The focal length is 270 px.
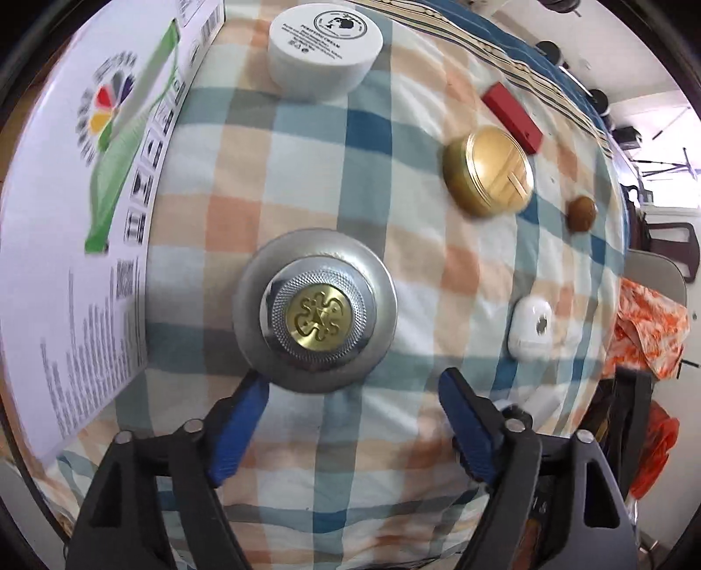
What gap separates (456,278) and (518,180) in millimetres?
93

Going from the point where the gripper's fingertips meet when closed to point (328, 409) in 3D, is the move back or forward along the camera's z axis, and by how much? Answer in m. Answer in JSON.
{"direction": "forward", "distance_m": 0.033}

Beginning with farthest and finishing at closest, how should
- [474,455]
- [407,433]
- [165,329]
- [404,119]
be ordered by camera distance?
[407,433], [404,119], [165,329], [474,455]

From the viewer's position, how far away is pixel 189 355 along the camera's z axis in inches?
5.33

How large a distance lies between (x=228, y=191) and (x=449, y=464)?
27.7 cm

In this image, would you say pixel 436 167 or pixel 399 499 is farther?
pixel 399 499

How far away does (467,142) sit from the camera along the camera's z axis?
151 mm

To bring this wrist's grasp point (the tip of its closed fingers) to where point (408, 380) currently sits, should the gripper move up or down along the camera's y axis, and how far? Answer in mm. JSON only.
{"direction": "down", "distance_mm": 23}

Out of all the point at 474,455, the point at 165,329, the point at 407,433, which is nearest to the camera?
the point at 474,455

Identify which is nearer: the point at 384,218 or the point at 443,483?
the point at 384,218

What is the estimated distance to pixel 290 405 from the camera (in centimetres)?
15.7

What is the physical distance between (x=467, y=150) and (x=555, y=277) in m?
0.154

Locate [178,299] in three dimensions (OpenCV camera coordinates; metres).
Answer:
(-0.097, 0.001, 0.129)

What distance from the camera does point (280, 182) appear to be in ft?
0.449

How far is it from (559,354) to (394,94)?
295 millimetres

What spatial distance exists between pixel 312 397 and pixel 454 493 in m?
0.206

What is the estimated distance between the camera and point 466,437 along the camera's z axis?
3.10 inches

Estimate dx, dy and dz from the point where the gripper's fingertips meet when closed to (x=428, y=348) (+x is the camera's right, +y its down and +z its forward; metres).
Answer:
(0.053, 0.000, 0.046)

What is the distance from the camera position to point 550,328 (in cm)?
21.3

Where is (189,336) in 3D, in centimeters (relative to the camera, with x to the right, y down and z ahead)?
(-9.4, 2.3, 13.4)

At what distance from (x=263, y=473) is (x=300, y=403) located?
0.070 meters

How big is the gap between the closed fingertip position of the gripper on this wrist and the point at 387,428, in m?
0.081

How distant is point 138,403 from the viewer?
12.6 centimetres

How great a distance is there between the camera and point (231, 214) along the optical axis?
0.432ft

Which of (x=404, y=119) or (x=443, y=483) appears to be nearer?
(x=404, y=119)

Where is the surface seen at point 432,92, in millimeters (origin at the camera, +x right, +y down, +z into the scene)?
(60, -151, 150)

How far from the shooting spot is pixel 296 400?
0.158 meters
